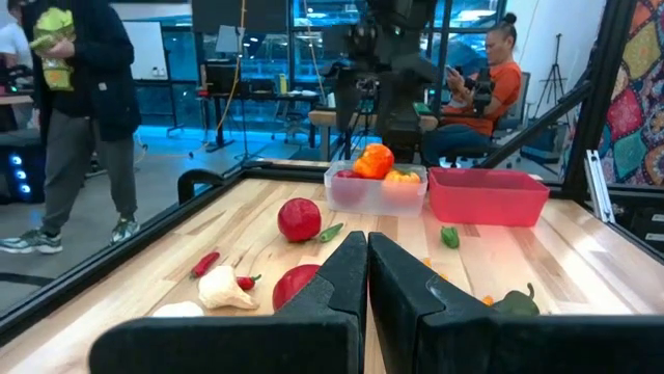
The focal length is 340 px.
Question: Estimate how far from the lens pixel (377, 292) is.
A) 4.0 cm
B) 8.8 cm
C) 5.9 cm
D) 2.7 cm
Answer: B)

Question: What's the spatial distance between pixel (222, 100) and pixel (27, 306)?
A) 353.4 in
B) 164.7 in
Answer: B)

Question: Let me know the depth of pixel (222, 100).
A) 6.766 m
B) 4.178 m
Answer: B)

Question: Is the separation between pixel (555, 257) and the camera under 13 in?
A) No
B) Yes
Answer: A)

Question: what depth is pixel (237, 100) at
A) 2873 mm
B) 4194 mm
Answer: B)

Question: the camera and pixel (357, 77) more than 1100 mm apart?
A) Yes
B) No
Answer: B)

